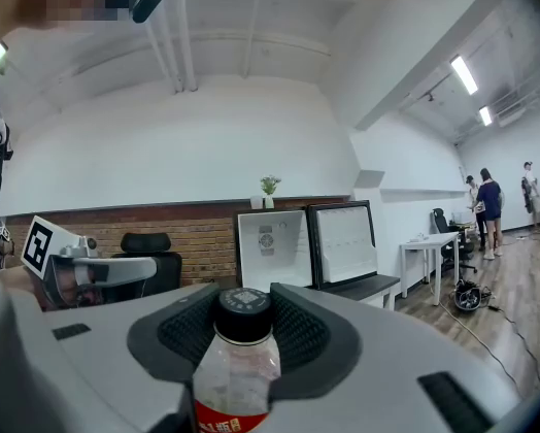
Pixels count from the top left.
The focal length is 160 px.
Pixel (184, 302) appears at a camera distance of 0.067m.
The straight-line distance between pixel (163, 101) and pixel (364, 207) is 2.176m.
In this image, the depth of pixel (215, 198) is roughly 1.254m.
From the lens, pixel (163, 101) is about 1.222m away.
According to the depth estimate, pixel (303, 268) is 0.940m from the camera.
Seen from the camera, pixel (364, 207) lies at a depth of 0.915m.
